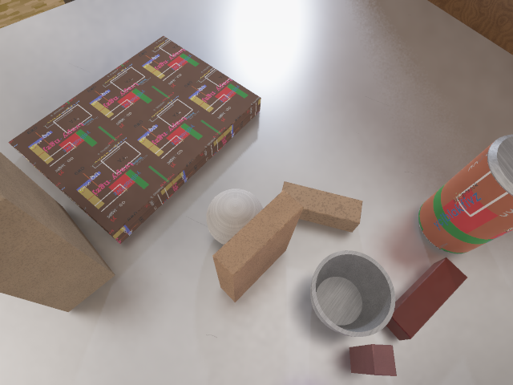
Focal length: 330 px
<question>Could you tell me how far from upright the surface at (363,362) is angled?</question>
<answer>around 0°</answer>
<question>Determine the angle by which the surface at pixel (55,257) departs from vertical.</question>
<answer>around 0°</answer>
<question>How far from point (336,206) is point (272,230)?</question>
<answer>around 123 mm</answer>
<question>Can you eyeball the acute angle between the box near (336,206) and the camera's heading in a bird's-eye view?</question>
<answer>around 80°</answer>
